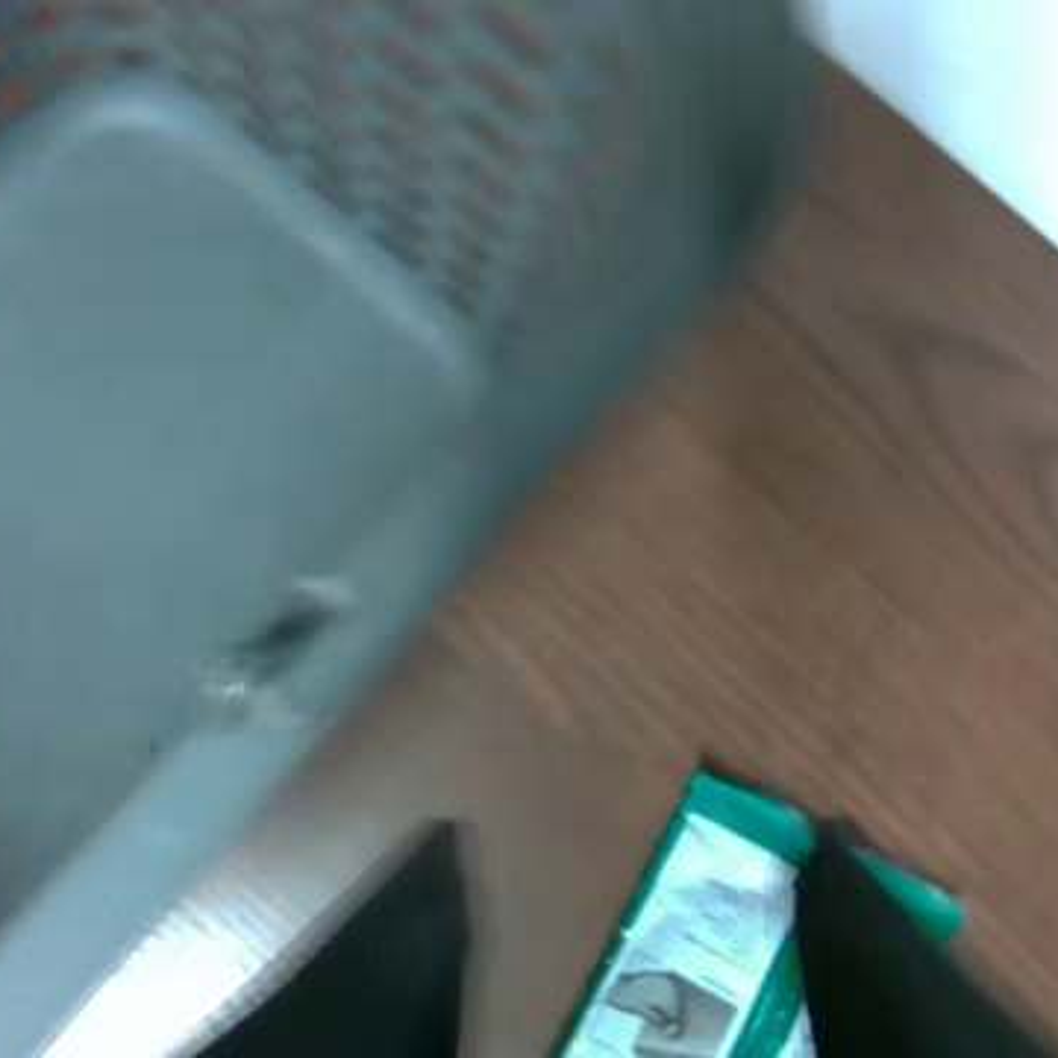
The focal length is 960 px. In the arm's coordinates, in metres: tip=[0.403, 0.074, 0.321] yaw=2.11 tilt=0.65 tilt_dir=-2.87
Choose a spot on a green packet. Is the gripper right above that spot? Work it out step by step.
Green packet: pixel (695, 997)
Spot straight below the gripper: (475, 731)
Offset right in the image ≈ 0.093 m
Offset up in the image ≈ -0.109 m
Image right, in the arm's axes = (cos(yaw), sin(yaw)) = (cos(2.11), sin(2.11)) = (-0.513, 0.858)
Image up, in the arm's axes = (-sin(yaw), cos(yaw)) = (-0.858, -0.513)
Move = offset right · image right + offset up · image up = 0.093 · (-0.513, 0.858) + (-0.109) · (-0.858, -0.513) = (0.046, 0.136) m
New position = tip + move = (0.403, 0.074) + (0.046, 0.136) = (0.449, 0.210) m
Distance to move = √(0.046² + 0.136²) = 0.144 m
Lined up (within 0.02 m)? 0.144 ≥ 0.02, so no
